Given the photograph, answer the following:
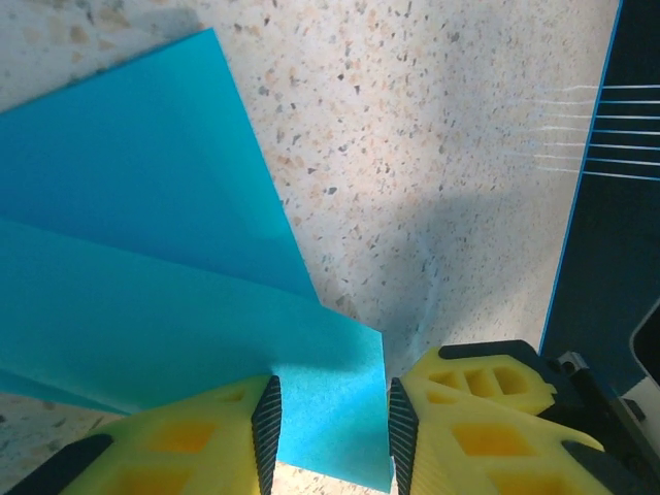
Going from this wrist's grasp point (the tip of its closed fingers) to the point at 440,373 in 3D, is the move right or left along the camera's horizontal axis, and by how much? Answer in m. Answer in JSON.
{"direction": "right", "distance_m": 0.037}

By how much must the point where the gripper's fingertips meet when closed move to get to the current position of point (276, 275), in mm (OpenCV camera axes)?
(-15, -27, 11)

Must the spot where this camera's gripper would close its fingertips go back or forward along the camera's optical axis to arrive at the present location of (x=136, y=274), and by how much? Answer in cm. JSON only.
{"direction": "back", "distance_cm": 2.0}

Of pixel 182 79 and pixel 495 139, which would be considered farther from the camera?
pixel 495 139

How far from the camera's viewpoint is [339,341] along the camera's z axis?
10.3 centimetres

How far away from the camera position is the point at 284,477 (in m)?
0.134

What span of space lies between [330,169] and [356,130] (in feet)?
0.054

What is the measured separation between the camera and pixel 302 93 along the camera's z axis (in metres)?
0.103

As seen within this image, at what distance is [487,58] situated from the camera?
19.1 cm

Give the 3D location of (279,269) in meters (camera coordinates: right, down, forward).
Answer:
(-0.013, 0.006, 0.105)

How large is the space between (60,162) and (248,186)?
3.8 cm

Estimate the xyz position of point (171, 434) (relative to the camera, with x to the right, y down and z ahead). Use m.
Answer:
(-0.027, 0.032, 0.068)

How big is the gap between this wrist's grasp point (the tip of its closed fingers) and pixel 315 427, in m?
0.024

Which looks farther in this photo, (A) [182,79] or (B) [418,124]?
(B) [418,124]

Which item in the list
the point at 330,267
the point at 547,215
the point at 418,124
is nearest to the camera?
the point at 330,267

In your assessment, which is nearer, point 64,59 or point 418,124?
point 64,59

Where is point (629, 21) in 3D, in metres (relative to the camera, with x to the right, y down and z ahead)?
(0.356, -0.269, 0.474)

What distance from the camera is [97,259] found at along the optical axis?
6.8cm

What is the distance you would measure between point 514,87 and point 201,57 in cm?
20.7

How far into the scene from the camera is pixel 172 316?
79 millimetres

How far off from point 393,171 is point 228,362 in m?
0.091

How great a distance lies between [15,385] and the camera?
0.066 m

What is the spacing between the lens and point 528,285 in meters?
0.383

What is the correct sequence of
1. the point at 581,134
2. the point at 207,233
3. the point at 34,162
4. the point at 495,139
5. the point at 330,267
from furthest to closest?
1. the point at 581,134
2. the point at 495,139
3. the point at 330,267
4. the point at 207,233
5. the point at 34,162

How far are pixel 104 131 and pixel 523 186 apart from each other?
0.947 feet

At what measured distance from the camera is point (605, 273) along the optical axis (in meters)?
0.531

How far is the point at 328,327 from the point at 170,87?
6.4 centimetres
